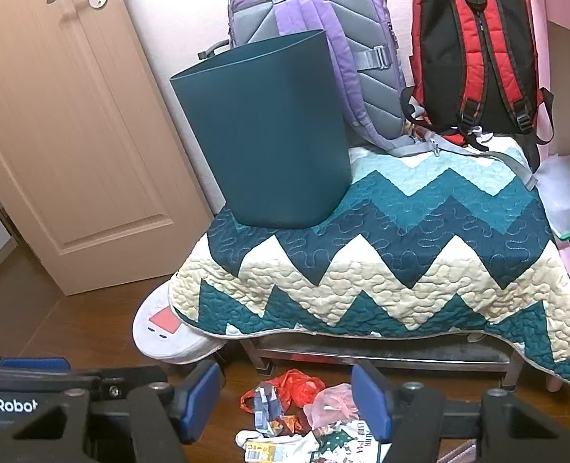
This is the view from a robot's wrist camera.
**From the camera's point of view, which is nearer: the door located at (x=37, y=109) or the purple backpack located at (x=320, y=22)?**
the purple backpack

**What is the depth value of the red-black backpack located at (x=476, y=52)? Round it.**
approximately 65 centimetres

**Compared with the dark teal bin located at (x=264, y=135), is the surface at (x=495, y=55) closer to the camera? Yes or no?**
no

**How far is the surface at (x=463, y=210) from me, looking through this camera? Round it.**
approximately 57 centimetres

**Depth to the surface at (x=181, y=212), please. Round it.**
approximately 119 centimetres

**How far back from the surface at (x=138, y=378) is the surface at (x=285, y=438) along the optical axis? Round it.**
approximately 55 centimetres

